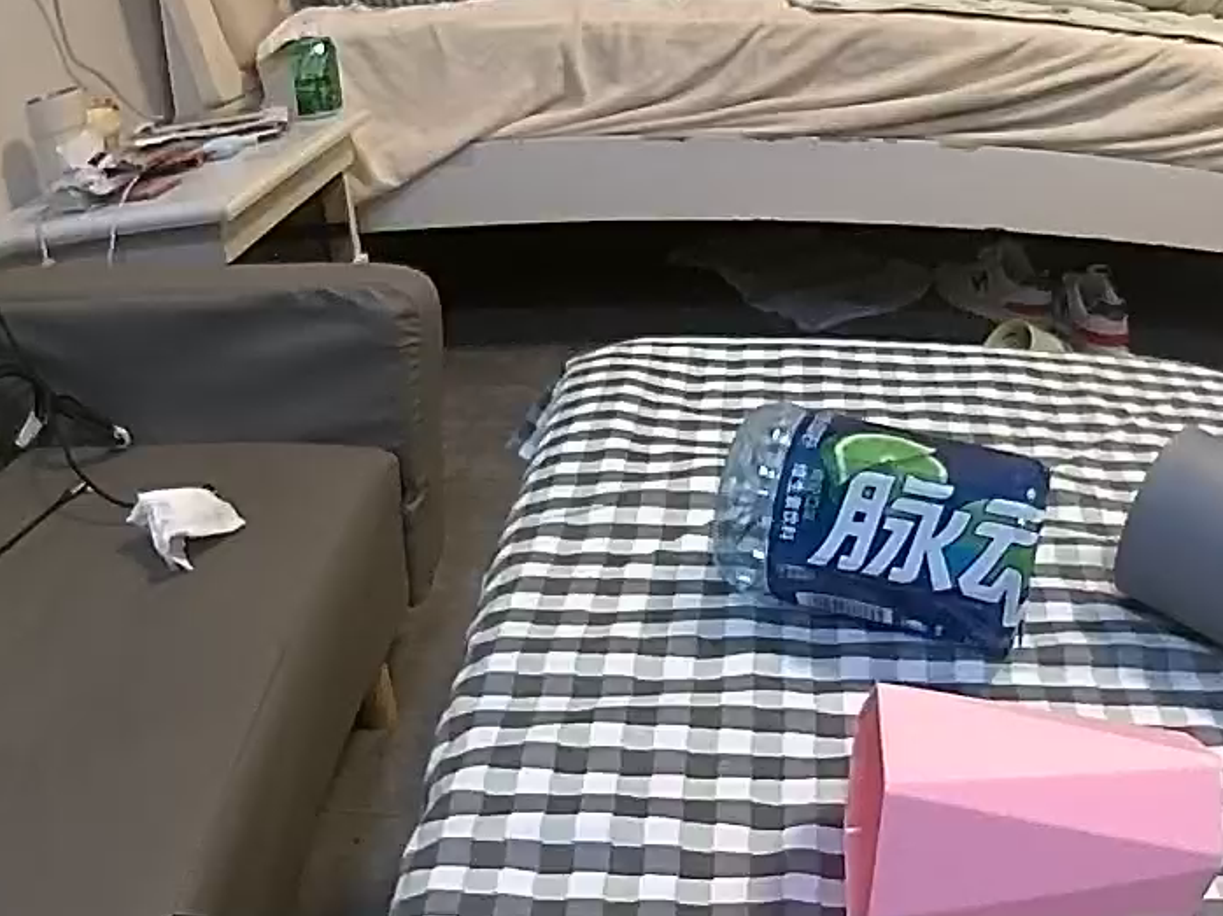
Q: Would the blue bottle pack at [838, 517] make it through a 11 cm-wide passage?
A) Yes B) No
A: A
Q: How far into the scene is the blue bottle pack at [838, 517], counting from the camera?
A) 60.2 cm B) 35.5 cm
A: B
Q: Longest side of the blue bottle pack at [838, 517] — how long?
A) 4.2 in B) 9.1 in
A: A
